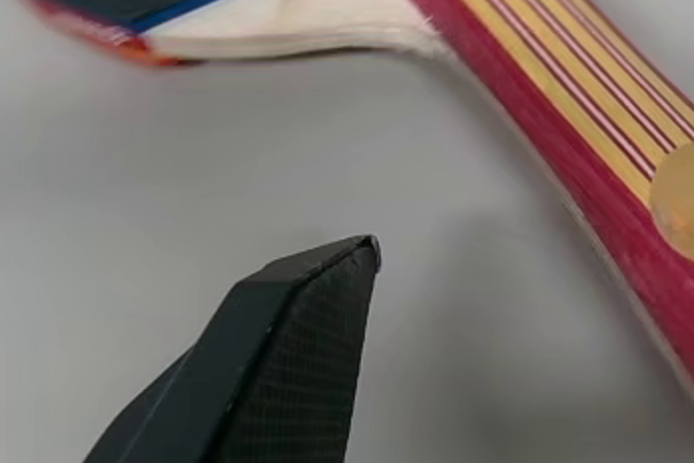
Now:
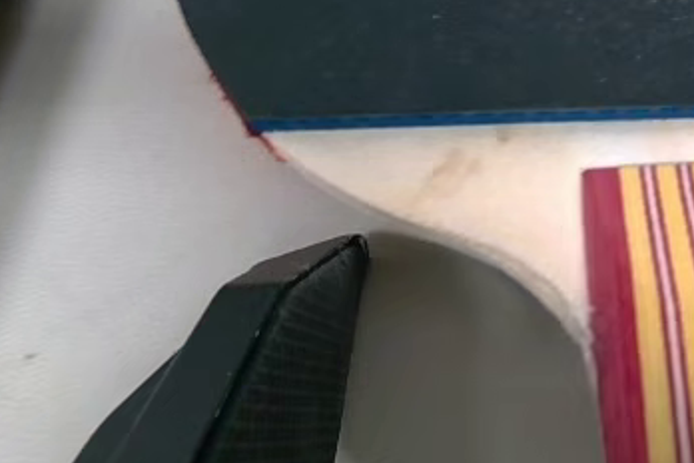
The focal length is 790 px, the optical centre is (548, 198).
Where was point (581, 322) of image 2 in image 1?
moved
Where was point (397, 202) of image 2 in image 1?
moved
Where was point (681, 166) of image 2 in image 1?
moved
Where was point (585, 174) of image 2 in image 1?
moved
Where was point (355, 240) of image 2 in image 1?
on the gripper
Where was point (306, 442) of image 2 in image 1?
on the gripper
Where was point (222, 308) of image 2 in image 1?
on the gripper
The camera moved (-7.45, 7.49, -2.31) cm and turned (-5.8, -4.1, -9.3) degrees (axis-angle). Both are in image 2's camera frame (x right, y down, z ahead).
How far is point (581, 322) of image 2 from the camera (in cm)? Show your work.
In image 1: it moved, so can't triangulate
Depth by eye ≈ 8.3 cm
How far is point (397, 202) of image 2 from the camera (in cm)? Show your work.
In image 1: it moved, so can't triangulate
Depth by eye ≈ 9.0 cm
